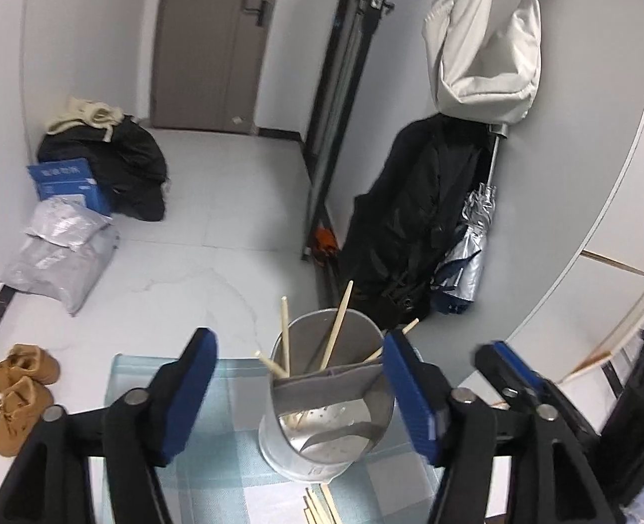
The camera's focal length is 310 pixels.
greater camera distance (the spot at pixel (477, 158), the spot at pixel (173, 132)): The spot at pixel (173, 132).
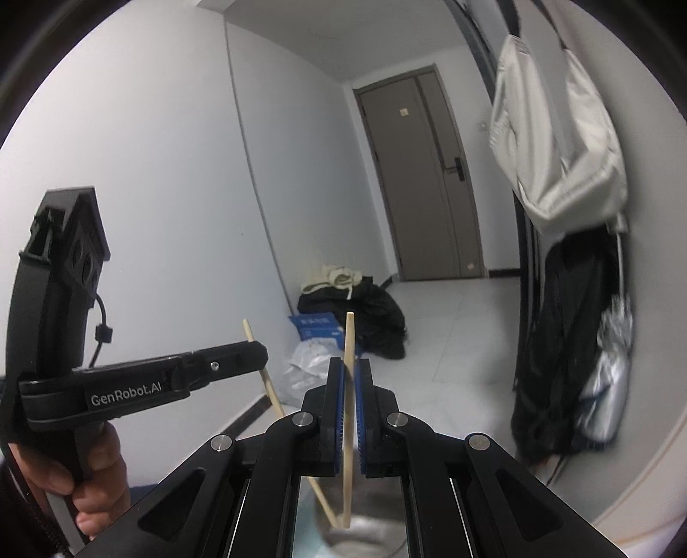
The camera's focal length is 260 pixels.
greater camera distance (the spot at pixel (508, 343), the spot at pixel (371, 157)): The spot at pixel (371, 157).
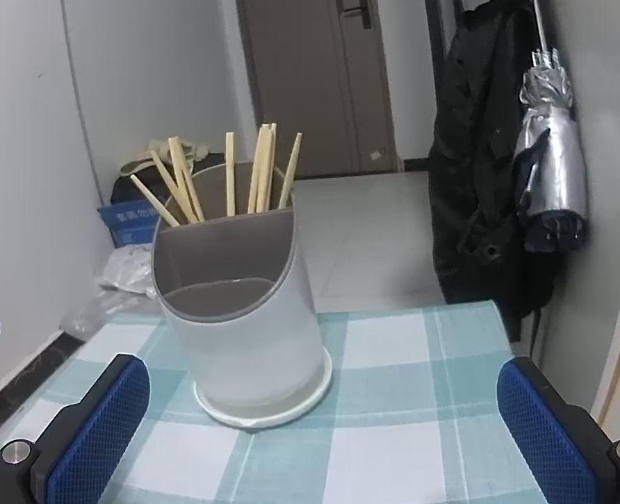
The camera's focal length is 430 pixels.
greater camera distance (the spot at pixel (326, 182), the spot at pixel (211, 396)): The spot at pixel (326, 182).
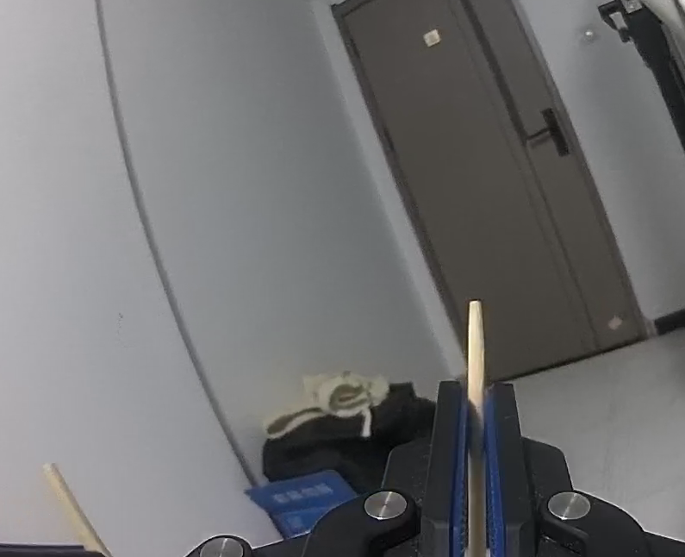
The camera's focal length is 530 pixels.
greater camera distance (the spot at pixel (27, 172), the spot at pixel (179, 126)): The spot at pixel (179, 126).
